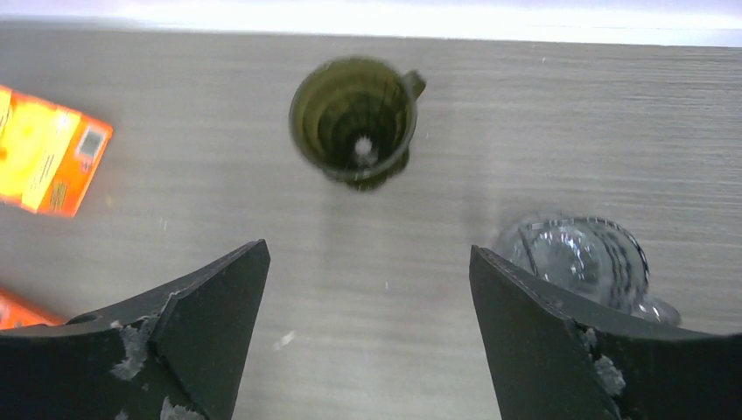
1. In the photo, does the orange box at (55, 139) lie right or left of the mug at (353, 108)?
Left.
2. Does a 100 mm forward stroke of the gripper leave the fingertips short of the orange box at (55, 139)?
Yep.
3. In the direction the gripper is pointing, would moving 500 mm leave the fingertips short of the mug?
Nope.
